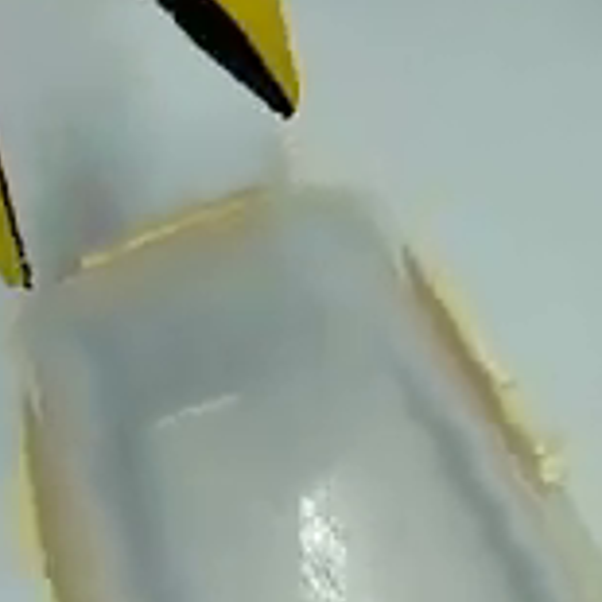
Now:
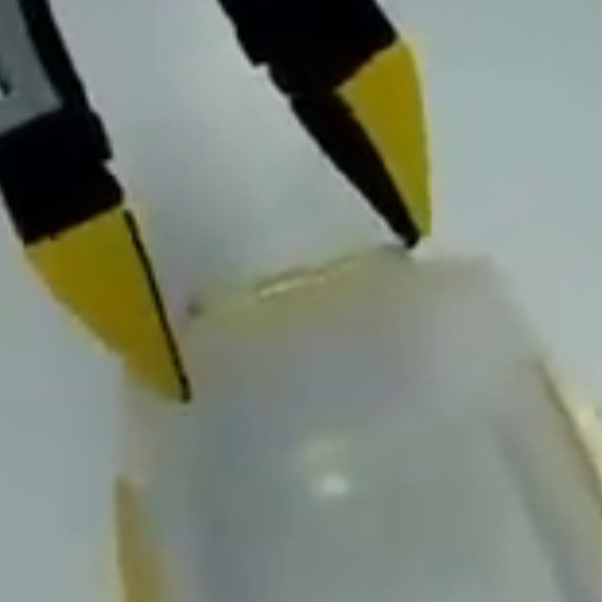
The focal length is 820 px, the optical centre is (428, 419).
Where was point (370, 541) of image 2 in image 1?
[290, 469]
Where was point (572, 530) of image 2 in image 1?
[487, 452]
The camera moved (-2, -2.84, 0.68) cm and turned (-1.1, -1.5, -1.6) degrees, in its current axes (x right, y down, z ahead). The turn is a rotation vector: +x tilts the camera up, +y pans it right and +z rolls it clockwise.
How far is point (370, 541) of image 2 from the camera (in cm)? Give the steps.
Same point in image 1: (290, 469)
Lens distortion: small
Corrected for the turn = (290, 469) rotated by (1.1, 1.5, 1.6) degrees = (311, 449)
Parallax in y = 449 - 541 = -92 px
Pixels from centre = 449 - 419 = 30 px
Depth = (focal length * move down - pixels from centre * move ahead) / parallax = (820 * (-2.84) - 30 * 0.68) / (-92) = (-2328.8 - 20.4) / (-92) = -2349.2 / (-92) = 25.5 cm
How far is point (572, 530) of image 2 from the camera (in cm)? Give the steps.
Same point in image 1: (487, 452)
Lens distortion: small
Corrected for the turn = (487, 452) rotated by (1.1, 1.5, 1.6) degrees = (508, 438)
Parallax in y = 438 - 530 = -92 px
Pixels from centre = 438 - 419 = 19 px
Depth = (focal length * move down - pixels from centre * move ahead) / parallax = (820 * (-2.84) - 19 * 0.68) / (-92) = (-2328.8 - 12.92) / (-92) = -2341.72 / (-92) = 25.5 cm
